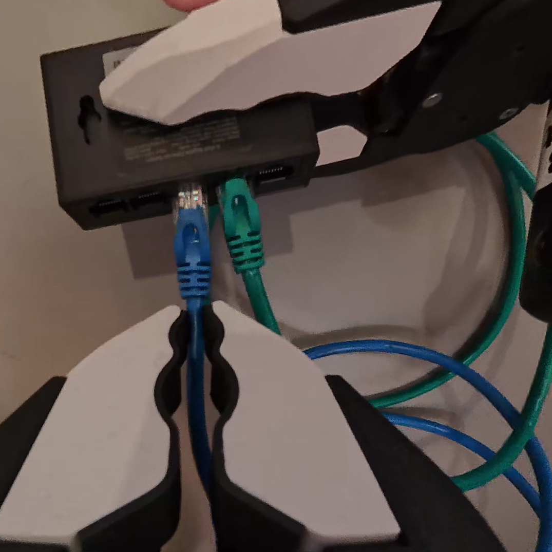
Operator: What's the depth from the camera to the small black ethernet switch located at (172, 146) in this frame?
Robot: 13.3 cm
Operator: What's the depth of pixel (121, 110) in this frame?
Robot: 12.8 cm
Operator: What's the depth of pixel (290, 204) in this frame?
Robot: 22.6 cm
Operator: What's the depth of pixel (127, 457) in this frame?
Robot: 6.7 cm
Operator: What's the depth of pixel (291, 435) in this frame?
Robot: 7.8 cm
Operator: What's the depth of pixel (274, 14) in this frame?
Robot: 11.5 cm
